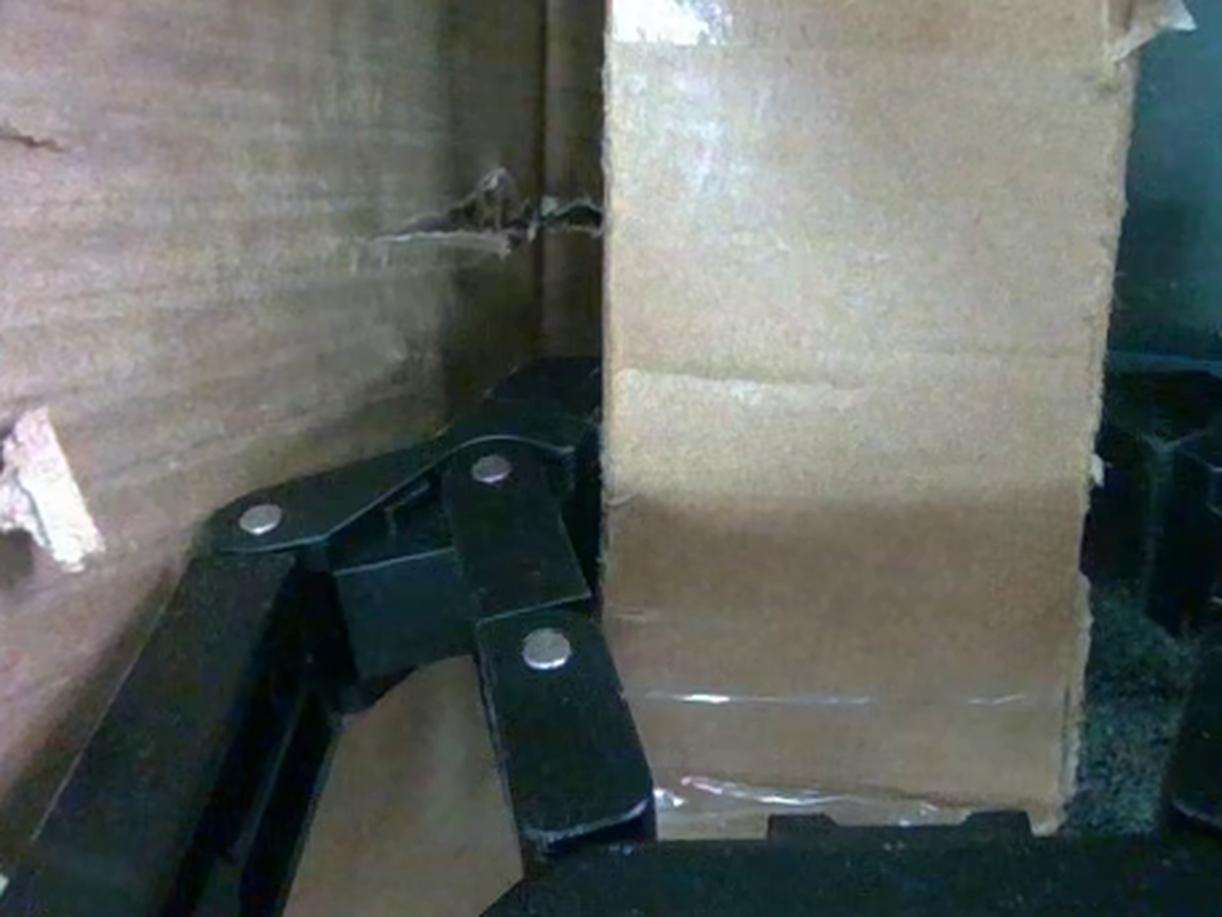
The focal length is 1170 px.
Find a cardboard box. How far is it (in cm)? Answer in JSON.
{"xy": [851, 175], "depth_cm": 12.3}
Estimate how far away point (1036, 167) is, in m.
0.122
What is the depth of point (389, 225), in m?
0.148
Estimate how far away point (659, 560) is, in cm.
13.0
